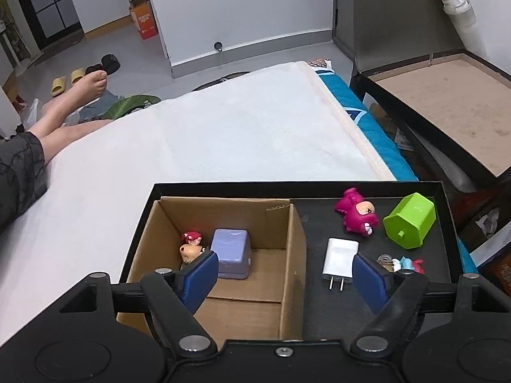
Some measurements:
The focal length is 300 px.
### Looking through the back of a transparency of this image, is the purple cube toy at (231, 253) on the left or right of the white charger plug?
right

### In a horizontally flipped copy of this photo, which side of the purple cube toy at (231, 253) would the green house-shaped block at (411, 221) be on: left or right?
left

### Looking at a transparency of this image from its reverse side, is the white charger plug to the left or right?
left

